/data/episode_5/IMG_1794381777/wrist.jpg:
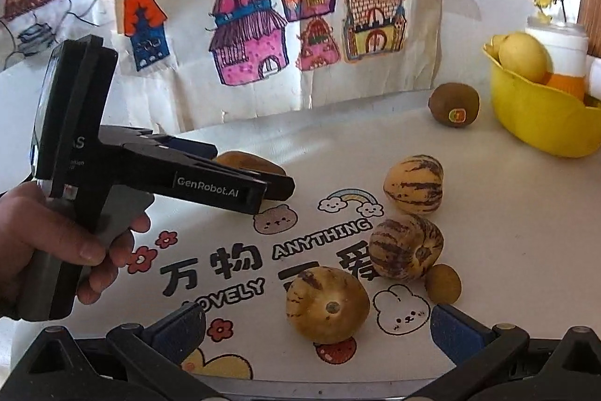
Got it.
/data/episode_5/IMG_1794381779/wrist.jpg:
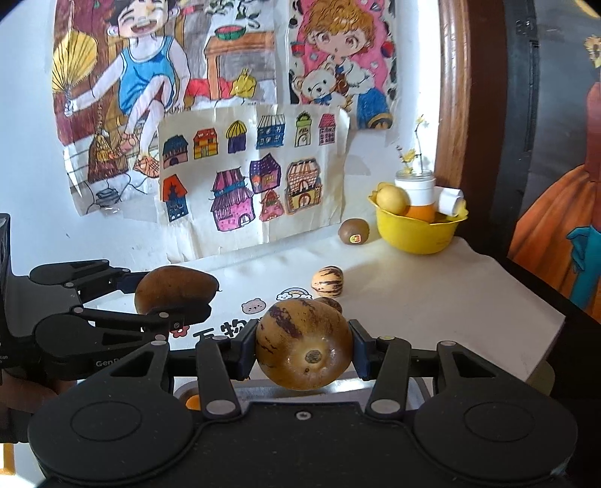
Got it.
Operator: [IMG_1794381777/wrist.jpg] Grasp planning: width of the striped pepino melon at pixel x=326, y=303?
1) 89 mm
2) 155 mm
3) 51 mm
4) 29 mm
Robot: 3
